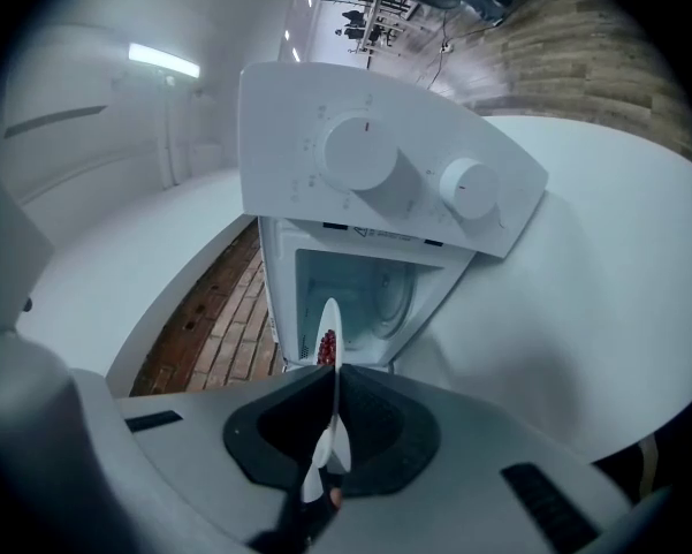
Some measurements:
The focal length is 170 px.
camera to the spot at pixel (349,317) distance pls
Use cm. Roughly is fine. 48 centimetres
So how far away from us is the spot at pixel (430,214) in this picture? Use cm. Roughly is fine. 11 centimetres
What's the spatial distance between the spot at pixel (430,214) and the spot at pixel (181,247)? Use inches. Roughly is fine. 34 inches
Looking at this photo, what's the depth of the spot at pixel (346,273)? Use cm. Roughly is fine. 54 centimetres
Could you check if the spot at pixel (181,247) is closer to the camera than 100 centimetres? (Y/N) Y
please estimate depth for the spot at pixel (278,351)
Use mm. 473 millimetres
